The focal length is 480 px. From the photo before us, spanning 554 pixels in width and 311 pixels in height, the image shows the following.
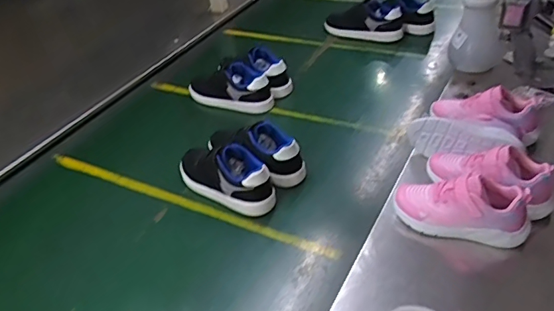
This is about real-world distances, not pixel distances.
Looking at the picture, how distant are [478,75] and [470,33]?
108mm

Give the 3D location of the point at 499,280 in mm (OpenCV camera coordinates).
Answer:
(332, 187, 711)

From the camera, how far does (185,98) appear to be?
1.195 m

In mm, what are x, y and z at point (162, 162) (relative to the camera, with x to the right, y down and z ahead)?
(-245, 14, 1015)

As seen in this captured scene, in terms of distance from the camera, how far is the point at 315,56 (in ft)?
4.217

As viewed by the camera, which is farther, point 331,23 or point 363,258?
point 331,23

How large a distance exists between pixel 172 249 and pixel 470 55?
0.774 meters

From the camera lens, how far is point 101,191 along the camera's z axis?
94.6cm

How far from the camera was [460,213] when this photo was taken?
69.5cm

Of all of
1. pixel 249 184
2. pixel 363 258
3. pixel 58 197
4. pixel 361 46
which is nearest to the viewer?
pixel 363 258

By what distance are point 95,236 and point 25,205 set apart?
7.60 inches

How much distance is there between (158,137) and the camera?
3.582 feet

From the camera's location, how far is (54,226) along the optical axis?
0.895 m

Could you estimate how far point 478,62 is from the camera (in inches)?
43.04

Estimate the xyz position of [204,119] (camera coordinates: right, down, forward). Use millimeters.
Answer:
(-171, -85, 1123)

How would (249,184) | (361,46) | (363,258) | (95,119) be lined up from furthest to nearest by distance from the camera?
(361,46) > (95,119) > (249,184) > (363,258)

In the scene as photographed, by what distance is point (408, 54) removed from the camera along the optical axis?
1224 mm

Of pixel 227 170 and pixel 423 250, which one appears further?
pixel 227 170

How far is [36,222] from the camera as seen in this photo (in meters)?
0.908

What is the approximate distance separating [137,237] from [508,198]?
1.997 feet

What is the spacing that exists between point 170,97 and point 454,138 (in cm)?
70.0

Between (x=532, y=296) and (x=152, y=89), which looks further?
(x=152, y=89)

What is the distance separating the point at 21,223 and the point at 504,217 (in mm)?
841
